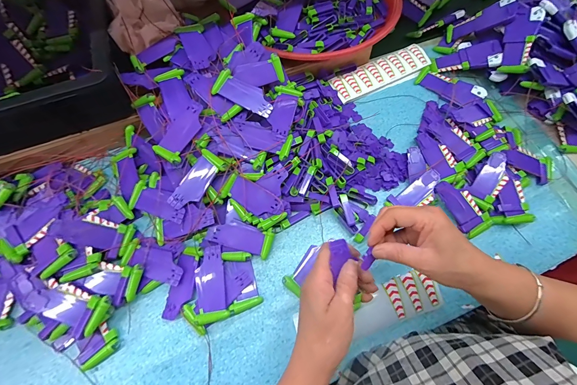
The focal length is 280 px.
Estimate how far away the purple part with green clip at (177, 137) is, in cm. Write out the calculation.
Edge pixels: (200, 104), (163, 158)
True span ≈ 9.3 cm
Span in the image = √((200 - 163)² + (158 - 104)²) = 65 px
Depth = focal length × true span / span in the image = 280 × 9.3 / 65 = 40.1 cm
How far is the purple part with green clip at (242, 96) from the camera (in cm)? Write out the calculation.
Edge pixels: (215, 80), (273, 107)
True span ≈ 9.4 cm
Span in the image = √((273 - 215)² + (107 - 80)²) = 64 px
Depth = focal length × true span / span in the image = 280 × 9.4 / 64 = 41.1 cm
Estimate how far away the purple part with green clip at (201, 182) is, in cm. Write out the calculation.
Edge pixels: (213, 153), (175, 208)
True span ≈ 9.3 cm
Span in the image = √((213 - 175)² + (208 - 153)²) = 67 px
Depth = focal length × true span / span in the image = 280 × 9.3 / 67 = 38.9 cm
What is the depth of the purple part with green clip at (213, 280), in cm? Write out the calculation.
Edge pixels: (206, 247), (212, 313)
True span ≈ 8.7 cm
Span in the image = √((212 - 206)² + (313 - 247)²) = 66 px
Depth = focal length × true span / span in the image = 280 × 8.7 / 66 = 36.9 cm
